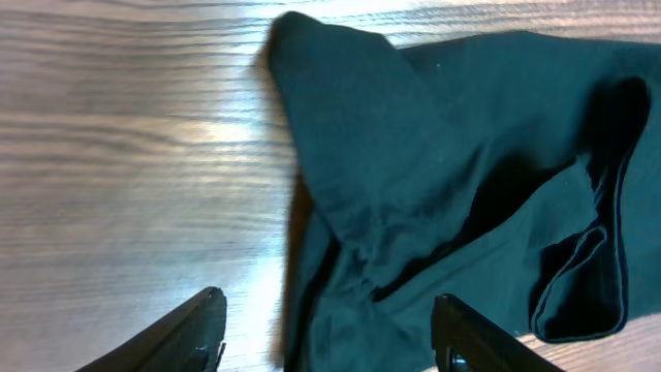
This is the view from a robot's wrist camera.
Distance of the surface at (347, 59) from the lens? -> Roughly 0.166 meters from the viewpoint.
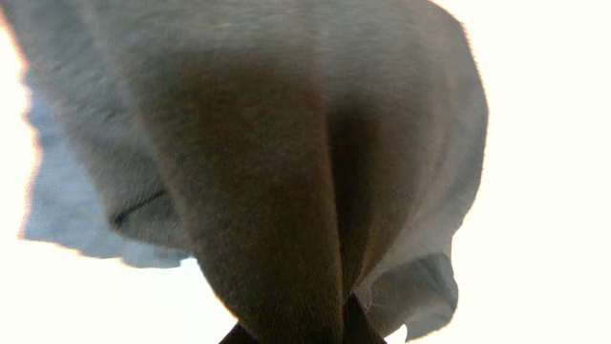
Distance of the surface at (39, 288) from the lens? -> Roughly 0.403 meters from the viewpoint.
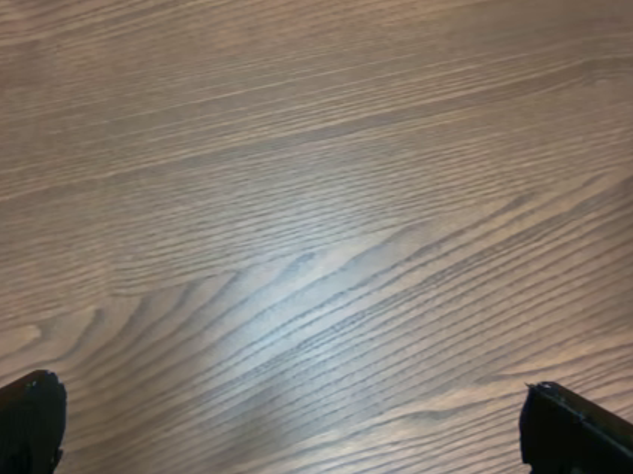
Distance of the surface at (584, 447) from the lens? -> Roughly 0.078 meters from the viewpoint.
